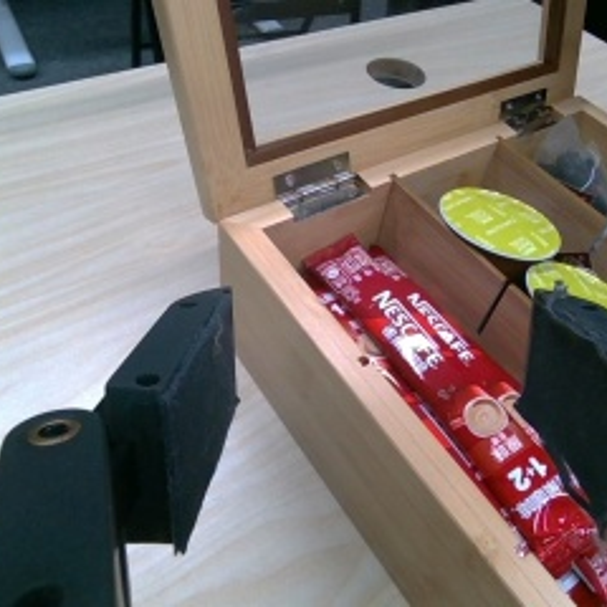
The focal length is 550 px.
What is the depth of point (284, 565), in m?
0.20
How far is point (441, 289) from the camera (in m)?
0.24
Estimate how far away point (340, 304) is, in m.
0.23
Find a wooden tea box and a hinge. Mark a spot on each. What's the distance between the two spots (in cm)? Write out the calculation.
Wooden tea box: at (304, 130), depth ≈ 22.4 cm
Hinge: at (319, 185), depth ≈ 23.0 cm
Offset across the image ≈ 2.2 cm
Depth offset = 23.0 − 22.4 = 0.6 cm
Total distance = √(offset across the image² + depth offset²) = √(2.2² + 0.6²) = 2.3 cm
